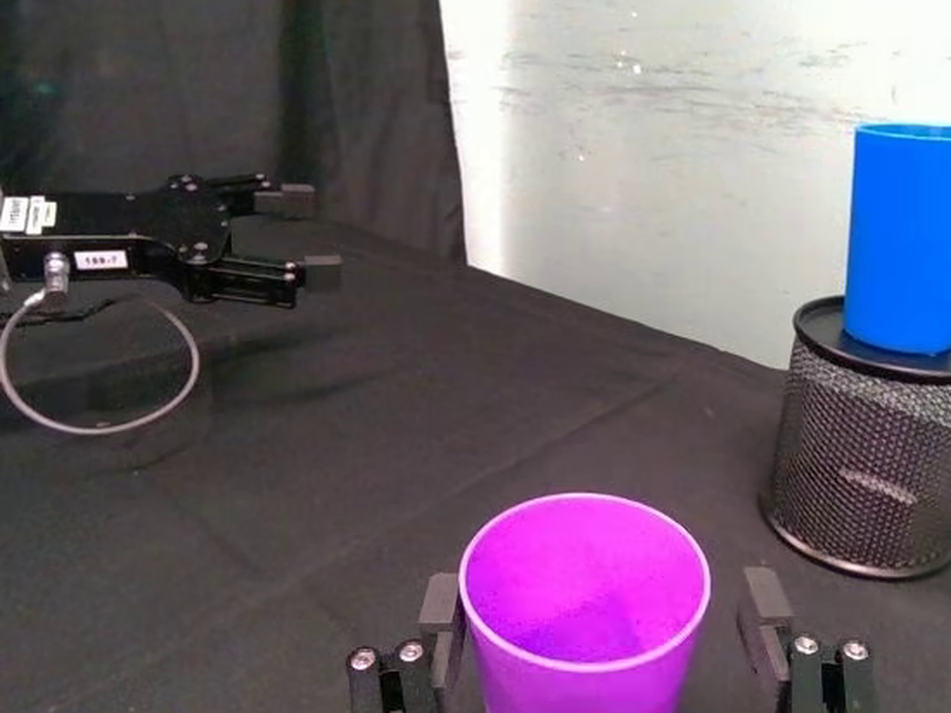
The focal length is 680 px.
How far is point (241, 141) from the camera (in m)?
0.79
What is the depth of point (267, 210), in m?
0.41
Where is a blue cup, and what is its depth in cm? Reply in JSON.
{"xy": [936, 187], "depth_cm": 23.5}
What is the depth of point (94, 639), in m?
0.25
